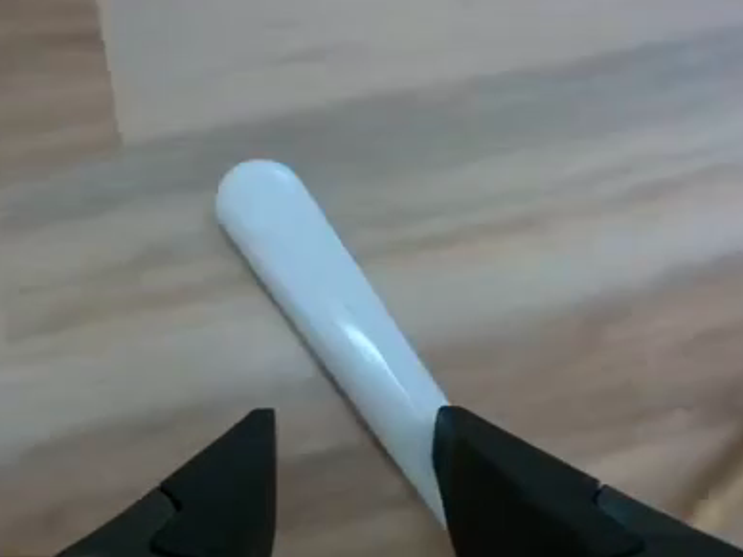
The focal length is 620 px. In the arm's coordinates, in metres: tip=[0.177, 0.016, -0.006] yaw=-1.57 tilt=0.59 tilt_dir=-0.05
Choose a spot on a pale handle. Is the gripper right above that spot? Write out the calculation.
Pale handle: at (324, 314)
Where the gripper would land: (353, 440)
Error right in the picture ≈ -0.006 m
Error up in the picture ≈ 0.022 m
Picture right, in the arm's axes = (cos(yaw), sin(yaw)) = (cos(-1.57), sin(-1.57)) = (0.001, -1.000)
Picture up, in the arm's axes = (-sin(yaw), cos(yaw)) = (1.000, 0.001)
Move = error right × picture right + error up × picture up = -0.006 × (0.001, -1.000) + 0.022 × (1.000, 0.001) = (0.022, 0.006) m
New position = tip + move = (0.177, 0.016) + (0.022, 0.006) = (0.199, 0.022) m
Length of the move = √(0.022² + 0.006²) = 0.023 m
Lined up (within 0.02 m)? 0.023 ≥ 0.02, so no
